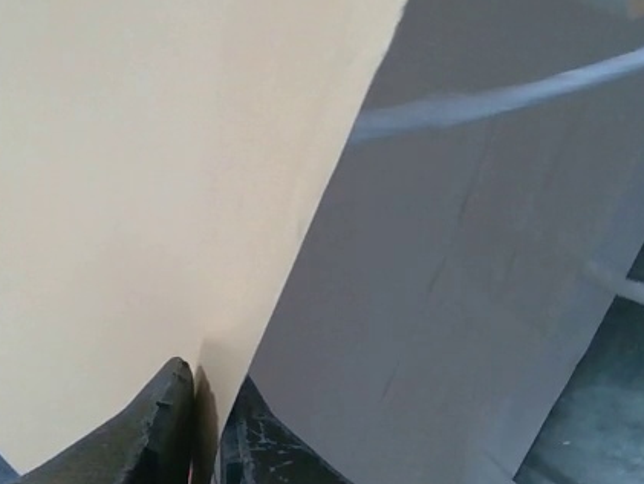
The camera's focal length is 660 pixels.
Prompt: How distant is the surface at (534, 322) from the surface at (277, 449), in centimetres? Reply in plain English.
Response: Approximately 13.7 cm.

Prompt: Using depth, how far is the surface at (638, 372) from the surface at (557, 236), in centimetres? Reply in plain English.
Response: roughly 5.2 cm

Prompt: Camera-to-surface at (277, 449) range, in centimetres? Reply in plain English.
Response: Around 8.9 cm.

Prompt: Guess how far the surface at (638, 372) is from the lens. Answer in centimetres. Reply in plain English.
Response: Maybe 21.2 cm.

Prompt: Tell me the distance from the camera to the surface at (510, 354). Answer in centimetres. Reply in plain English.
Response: That's 20.9 cm.

